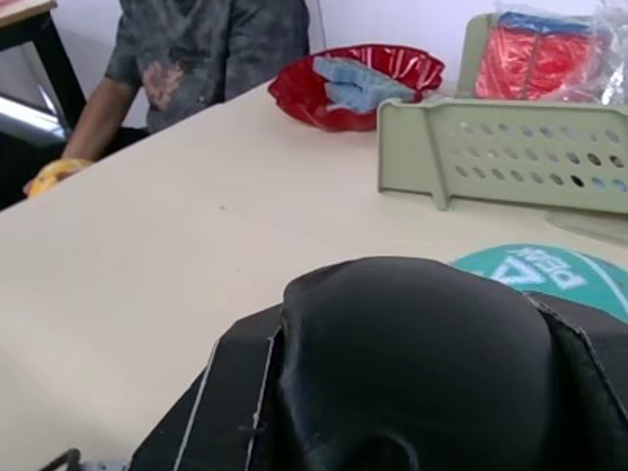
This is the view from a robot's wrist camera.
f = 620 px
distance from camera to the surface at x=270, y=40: 44 inches.
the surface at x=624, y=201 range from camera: 20 inches.
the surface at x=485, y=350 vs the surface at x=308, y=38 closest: The surface at x=485, y=350.
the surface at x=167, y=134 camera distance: 34 inches.
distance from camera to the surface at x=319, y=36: 43 inches.
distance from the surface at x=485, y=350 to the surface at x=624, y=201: 20 inches.
